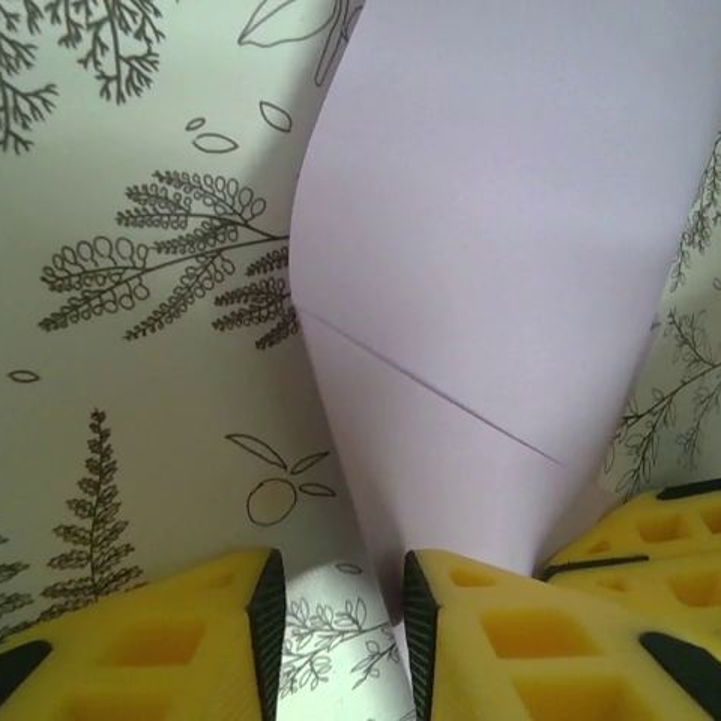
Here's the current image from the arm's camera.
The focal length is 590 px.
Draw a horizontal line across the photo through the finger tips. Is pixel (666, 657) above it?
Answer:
No.
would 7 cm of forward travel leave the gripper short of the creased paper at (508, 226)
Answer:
No.
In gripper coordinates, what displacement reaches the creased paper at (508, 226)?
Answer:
Right 3.1 cm, up 4.7 cm and forward 4.0 cm.
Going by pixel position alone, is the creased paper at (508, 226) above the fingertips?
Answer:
Yes.
